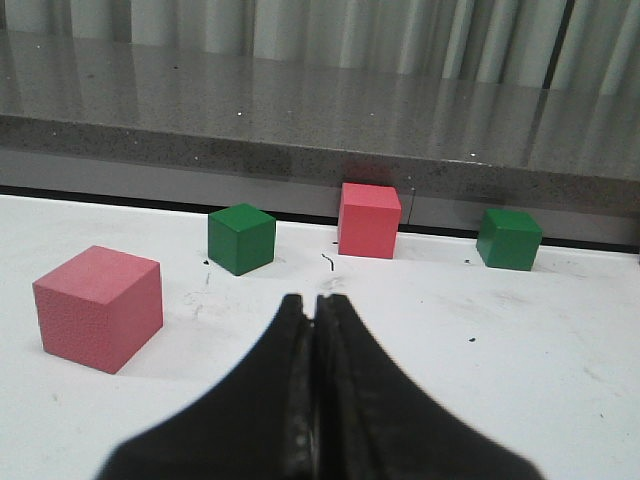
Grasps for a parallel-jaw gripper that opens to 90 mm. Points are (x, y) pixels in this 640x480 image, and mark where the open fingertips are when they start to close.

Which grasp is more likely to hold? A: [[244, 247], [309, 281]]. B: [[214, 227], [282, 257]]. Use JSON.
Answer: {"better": "B", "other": "finger_hits_object"}

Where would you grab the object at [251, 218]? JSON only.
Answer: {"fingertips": [[194, 242], [286, 245]]}

